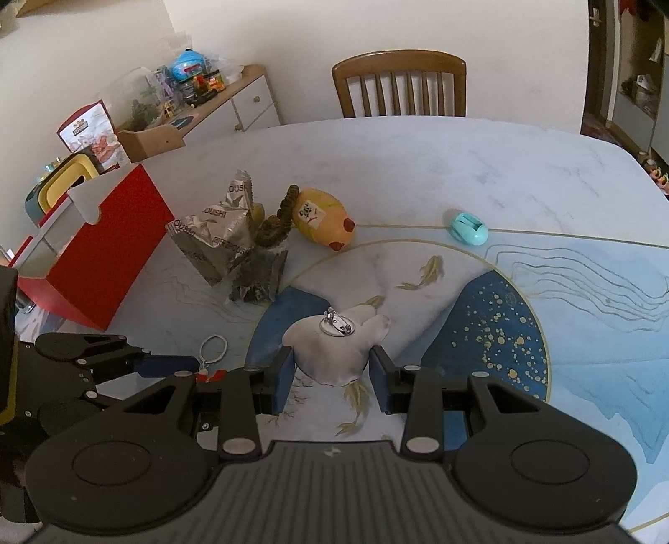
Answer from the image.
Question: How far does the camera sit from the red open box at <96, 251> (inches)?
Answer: 11.8

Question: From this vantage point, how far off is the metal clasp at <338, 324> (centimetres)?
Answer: 14.0

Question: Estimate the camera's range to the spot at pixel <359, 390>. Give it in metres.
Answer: 0.216

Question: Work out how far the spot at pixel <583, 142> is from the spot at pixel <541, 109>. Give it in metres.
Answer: 0.765

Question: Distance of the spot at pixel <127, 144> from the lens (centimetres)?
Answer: 67.4

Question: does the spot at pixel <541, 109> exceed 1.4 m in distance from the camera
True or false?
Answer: False.

